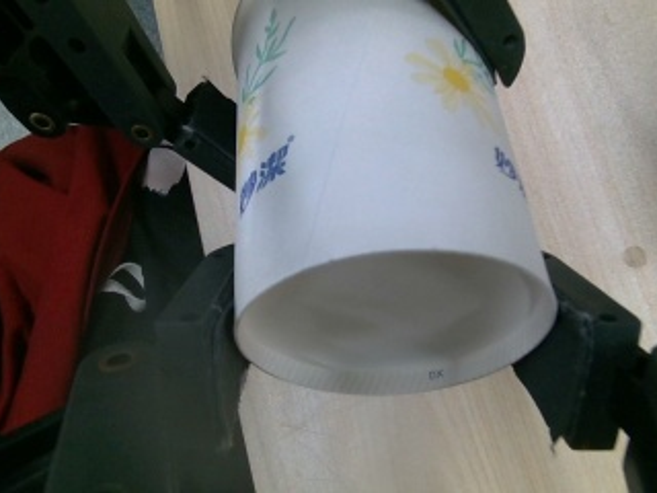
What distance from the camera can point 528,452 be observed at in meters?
0.138

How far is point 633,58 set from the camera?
0.441 feet

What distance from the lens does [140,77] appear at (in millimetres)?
99

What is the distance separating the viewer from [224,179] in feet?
0.390

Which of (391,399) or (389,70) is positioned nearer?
(389,70)

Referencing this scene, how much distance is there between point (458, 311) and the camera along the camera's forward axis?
67 millimetres

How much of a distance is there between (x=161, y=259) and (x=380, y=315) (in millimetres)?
234

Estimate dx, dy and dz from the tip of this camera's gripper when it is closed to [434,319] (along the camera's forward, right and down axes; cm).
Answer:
(-4.3, 0.6, 0.5)

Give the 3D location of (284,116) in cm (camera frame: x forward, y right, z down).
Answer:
(6.5, -0.6, -1.9)

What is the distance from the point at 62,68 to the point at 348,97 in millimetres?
70

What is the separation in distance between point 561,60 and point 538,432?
0.119m

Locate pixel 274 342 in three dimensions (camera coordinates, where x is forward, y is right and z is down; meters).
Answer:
(0.071, -0.009, 0.015)

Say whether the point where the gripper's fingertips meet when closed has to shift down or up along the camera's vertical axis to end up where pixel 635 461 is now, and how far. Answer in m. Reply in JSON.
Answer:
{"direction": "down", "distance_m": 0.025}

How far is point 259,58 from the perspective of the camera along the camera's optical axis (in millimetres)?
77

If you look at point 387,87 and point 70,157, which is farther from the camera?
point 70,157

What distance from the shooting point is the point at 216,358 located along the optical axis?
0.062 m

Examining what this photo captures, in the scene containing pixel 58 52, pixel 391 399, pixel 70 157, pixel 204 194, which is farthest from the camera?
pixel 70 157

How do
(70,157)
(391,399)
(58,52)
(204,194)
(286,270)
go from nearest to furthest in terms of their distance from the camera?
(286,270) → (58,52) → (391,399) → (204,194) → (70,157)

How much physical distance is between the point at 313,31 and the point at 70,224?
23.3cm

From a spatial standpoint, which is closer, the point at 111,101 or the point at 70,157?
the point at 111,101

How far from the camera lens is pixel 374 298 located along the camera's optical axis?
6.2 cm

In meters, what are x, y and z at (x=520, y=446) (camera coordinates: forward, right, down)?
(0.139, 0.061, 0.063)

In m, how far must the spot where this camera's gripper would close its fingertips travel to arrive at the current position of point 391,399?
0.066

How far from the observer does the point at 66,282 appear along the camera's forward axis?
0.794 feet

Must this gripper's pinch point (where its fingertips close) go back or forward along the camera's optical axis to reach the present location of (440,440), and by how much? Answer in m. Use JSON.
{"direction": "forward", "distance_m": 0.037}

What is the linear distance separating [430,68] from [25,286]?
0.272 metres

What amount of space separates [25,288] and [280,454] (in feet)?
0.603
